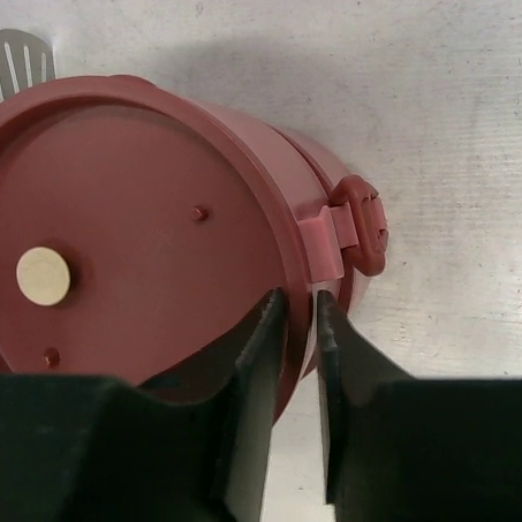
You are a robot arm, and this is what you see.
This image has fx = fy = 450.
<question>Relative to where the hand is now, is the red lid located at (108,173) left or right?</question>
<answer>left</answer>
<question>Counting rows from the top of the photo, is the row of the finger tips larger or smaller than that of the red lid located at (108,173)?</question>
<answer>larger</answer>
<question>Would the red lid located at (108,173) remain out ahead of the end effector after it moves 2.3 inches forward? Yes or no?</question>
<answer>no</answer>
